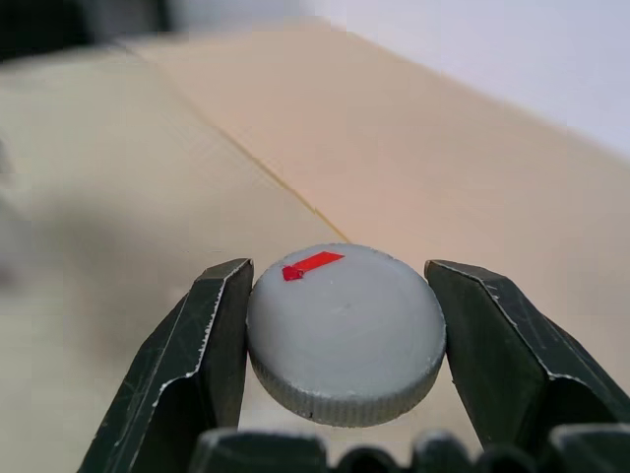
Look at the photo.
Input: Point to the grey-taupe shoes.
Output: I can't spot any grey-taupe shoes.
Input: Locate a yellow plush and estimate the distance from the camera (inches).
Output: This photo doesn't show any yellow plush.
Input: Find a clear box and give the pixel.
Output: I don't see a clear box.
